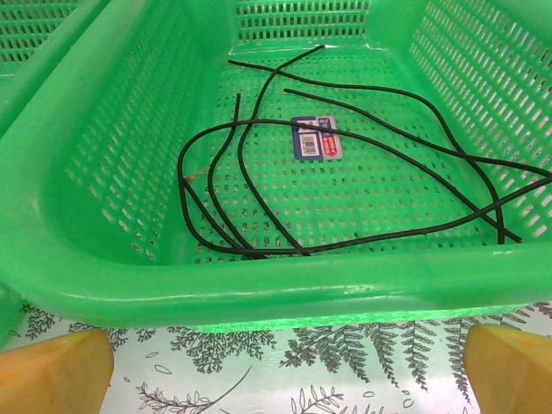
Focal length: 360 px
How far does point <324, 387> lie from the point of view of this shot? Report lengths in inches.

Looks like 6.2 in.

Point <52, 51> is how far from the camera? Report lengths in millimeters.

I'd say 173 mm.

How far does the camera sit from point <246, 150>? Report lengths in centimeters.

26.4 cm, roughly.

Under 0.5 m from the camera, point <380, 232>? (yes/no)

Yes.

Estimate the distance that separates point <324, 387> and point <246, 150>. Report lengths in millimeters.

About 169 mm.

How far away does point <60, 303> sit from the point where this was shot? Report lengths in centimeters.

8.6 cm or so.

